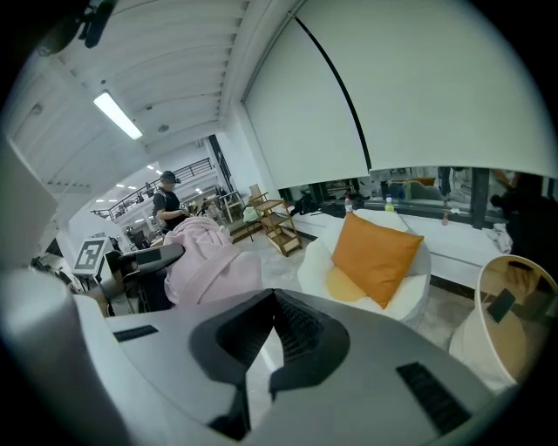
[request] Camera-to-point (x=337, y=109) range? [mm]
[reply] approximately 811 mm
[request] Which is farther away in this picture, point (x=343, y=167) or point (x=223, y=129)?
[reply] point (x=223, y=129)
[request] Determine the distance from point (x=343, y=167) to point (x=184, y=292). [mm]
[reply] approximately 1335 mm
